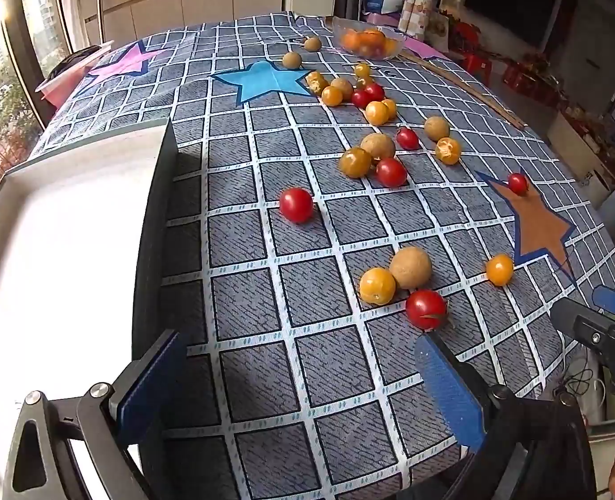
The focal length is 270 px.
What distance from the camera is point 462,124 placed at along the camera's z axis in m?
0.28

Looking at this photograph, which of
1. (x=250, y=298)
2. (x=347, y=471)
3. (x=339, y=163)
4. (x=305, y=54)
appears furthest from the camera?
(x=305, y=54)

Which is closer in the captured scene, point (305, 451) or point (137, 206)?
point (305, 451)

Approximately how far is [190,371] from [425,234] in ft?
0.56

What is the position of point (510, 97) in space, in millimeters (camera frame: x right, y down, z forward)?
(2083, -1552, 1903)

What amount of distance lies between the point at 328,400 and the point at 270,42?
496 millimetres

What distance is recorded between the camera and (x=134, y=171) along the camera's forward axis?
0.608 ft

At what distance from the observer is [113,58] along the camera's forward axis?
35.5 cm

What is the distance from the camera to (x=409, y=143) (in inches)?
8.66

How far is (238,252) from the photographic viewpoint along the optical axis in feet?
0.52

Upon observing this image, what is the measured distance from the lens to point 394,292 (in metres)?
0.14

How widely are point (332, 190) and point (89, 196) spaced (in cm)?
19.7

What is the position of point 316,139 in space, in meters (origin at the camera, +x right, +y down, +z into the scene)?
(0.008, -0.095, 0.223)

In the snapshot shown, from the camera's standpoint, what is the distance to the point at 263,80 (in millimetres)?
282

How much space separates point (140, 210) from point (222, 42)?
1.337 feet

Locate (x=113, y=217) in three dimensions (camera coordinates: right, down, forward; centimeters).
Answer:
(-13.9, -2.4, 16.1)

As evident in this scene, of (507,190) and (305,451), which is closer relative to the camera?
(305,451)

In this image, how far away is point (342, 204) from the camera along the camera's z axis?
186 millimetres

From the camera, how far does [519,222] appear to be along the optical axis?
199mm

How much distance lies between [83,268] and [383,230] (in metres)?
0.20

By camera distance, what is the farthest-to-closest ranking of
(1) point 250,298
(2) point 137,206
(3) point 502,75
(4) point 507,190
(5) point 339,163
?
(3) point 502,75 > (4) point 507,190 > (5) point 339,163 > (2) point 137,206 > (1) point 250,298

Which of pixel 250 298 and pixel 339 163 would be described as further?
pixel 339 163

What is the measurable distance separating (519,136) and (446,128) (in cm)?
19.9
